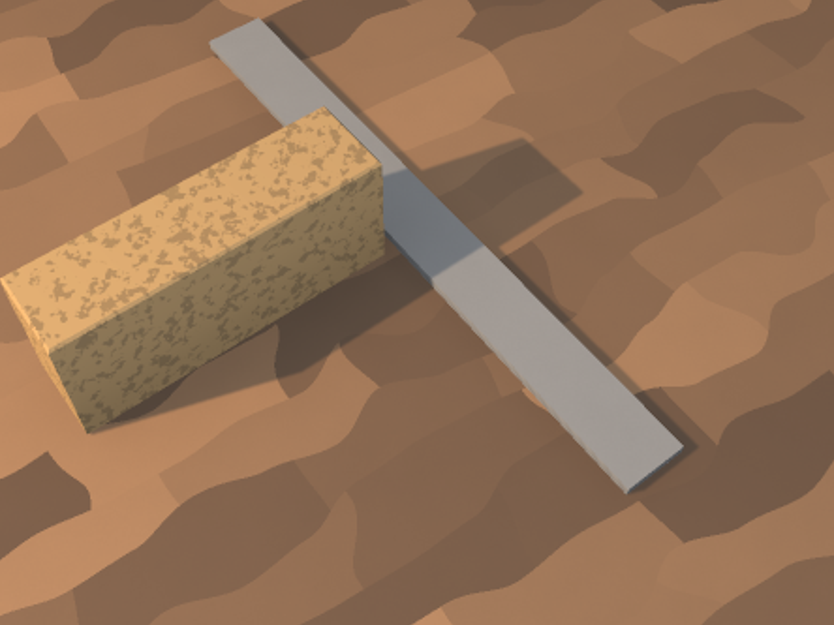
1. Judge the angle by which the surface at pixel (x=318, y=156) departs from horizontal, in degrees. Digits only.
0
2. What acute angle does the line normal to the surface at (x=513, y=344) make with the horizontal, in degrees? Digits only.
90
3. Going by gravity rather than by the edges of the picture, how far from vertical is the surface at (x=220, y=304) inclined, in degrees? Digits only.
0
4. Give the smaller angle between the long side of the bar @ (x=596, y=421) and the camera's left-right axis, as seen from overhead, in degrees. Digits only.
53
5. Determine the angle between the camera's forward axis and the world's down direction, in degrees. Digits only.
33
